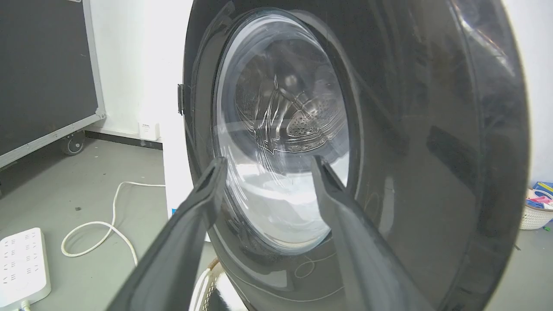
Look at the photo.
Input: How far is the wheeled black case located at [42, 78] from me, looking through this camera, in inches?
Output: 28.5 in or so.
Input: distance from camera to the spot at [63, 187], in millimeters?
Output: Roughly 790 mm.
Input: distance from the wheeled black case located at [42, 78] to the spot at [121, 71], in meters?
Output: About 0.295 m apart.
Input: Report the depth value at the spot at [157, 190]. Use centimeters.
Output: It's 85.1 cm away.
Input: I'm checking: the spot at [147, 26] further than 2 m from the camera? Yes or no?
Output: no
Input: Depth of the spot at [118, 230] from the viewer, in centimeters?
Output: Estimated at 66.0 cm.
